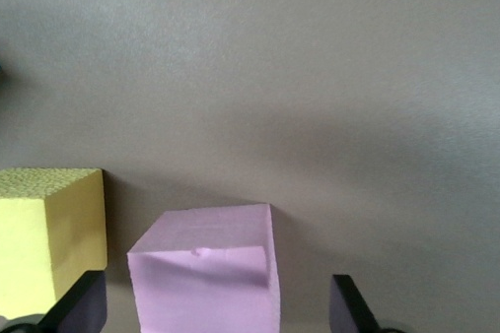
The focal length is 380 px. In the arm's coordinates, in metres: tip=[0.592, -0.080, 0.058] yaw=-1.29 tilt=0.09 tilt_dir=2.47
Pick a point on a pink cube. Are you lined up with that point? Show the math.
Pink cube: pixel (204, 298)
Going straight down, the gripper lands at: (220, 288)
Gap right in the picture ≈ -0.007 m
Gap up in the picture ≈ -0.005 m
Picture right, in the arm's axes = (cos(yaw), sin(yaw)) = (cos(-1.29), sin(-1.29)) = (0.277, -0.961)
Picture up, in the arm's axes = (-sin(yaw), cos(yaw)) = (0.961, 0.277)
Move = gap right * picture right + gap up * picture up = -0.007 * (0.277, -0.961) + (-0.005) * (0.961, 0.277) = (-0.007, 0.005) m
New position = tip + move = (0.592, -0.080) + (-0.007, 0.005) = (0.585, -0.075) m
Length of the move = sqrt((-0.007)^2 + 0.005^2) = 0.009 m
Lined up (within 0.02 m)? 0.009 < 0.02, so yes
